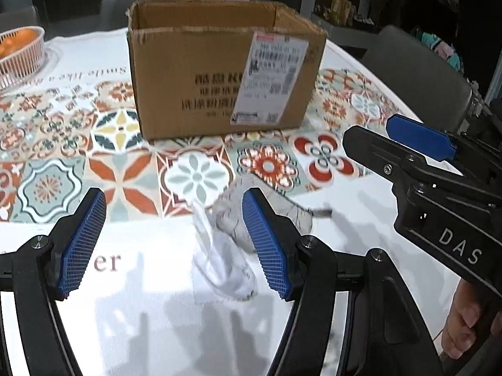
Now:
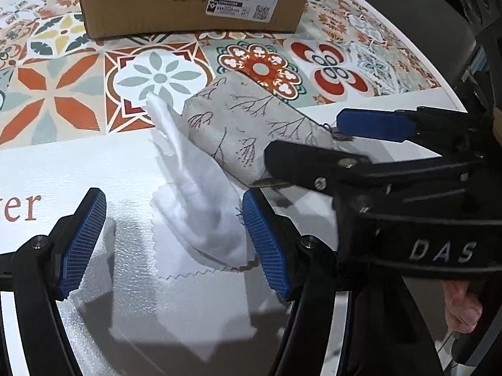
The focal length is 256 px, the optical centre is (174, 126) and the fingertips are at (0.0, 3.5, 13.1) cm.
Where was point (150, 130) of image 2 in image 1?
[191, 216]
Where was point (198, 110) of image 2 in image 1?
[221, 208]
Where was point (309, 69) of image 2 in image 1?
[306, 162]
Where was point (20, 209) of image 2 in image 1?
[105, 263]
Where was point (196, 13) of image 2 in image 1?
[223, 123]
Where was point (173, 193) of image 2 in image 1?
[205, 255]
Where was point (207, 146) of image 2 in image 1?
[227, 229]
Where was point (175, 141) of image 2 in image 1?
[209, 229]
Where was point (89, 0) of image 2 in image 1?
[146, 115]
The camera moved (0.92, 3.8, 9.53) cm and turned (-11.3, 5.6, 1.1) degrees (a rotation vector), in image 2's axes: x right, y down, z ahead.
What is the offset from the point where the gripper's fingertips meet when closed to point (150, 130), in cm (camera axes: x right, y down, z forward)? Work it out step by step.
In image 1: (191, 216)
Lens distortion: too large to triangulate
Estimated depth: about 16.8 cm
Right of the camera = (x - centre x) * depth / focal length = (150 - 174) * 16.8 / 256 = -1.6 cm
Down from the camera = (y - centre y) * depth / focal length = (130 - 126) * 16.8 / 256 = 0.3 cm
Offset = (right, down, depth) - fingertips = (-1.6, 0.3, 16.8) - (0.0, 3.5, 13.1) = (-1.6, -3.2, 3.7) cm
Between the fingers? no
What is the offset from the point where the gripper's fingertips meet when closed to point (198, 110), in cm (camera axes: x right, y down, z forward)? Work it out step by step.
In image 1: (221, 208)
Lens distortion: too large to triangulate
Estimated depth: about 14.5 cm
Right of the camera = (x - centre x) * depth / focal length = (198 - 174) * 14.5 / 256 = 1.4 cm
Down from the camera = (y - centre y) * depth / focal length = (110 - 126) * 14.5 / 256 = -0.9 cm
Offset = (right, down, depth) - fingertips = (1.4, -0.9, 14.5) - (0.0, 3.5, 13.1) = (1.4, -4.4, 1.4) cm
Between the fingers? no
